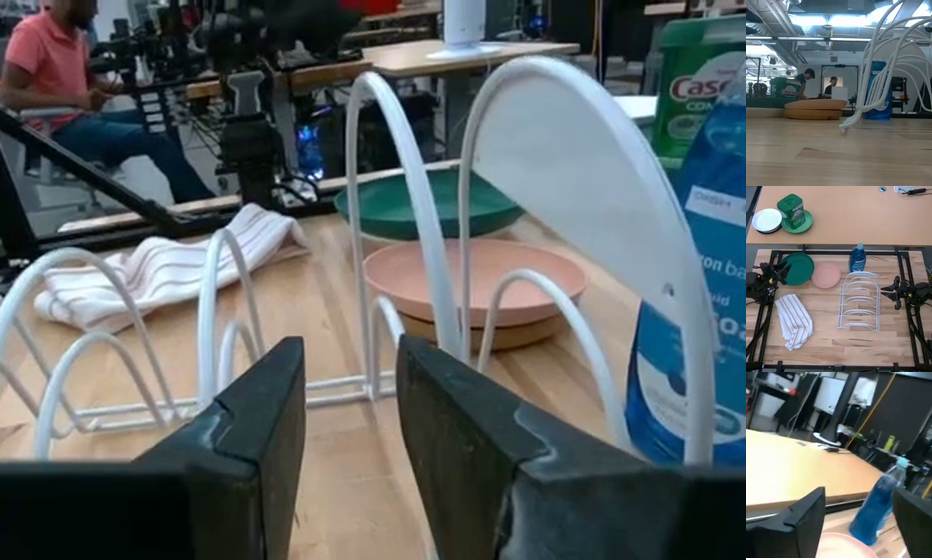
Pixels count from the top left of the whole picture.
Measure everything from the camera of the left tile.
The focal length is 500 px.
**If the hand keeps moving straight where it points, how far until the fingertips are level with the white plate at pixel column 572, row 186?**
7.2 centimeters

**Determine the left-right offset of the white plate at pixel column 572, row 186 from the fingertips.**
right 7.8 centimeters

